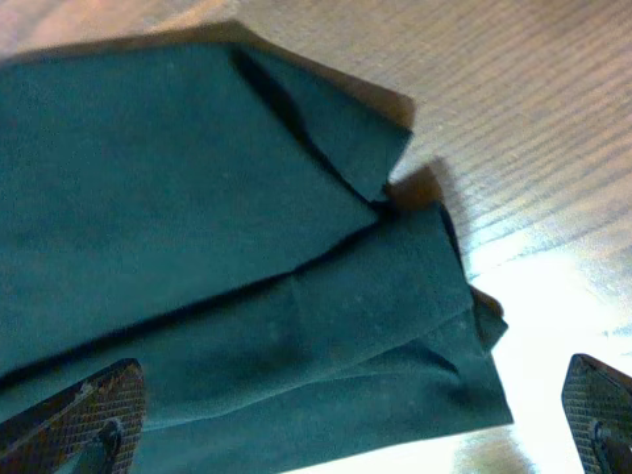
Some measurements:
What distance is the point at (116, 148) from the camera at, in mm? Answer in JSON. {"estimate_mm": 224}
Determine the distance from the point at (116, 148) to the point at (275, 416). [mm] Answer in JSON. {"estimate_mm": 180}
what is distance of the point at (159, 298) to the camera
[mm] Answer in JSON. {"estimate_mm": 249}
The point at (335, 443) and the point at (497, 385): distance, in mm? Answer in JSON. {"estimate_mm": 106}
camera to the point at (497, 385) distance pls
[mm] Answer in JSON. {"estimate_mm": 223}
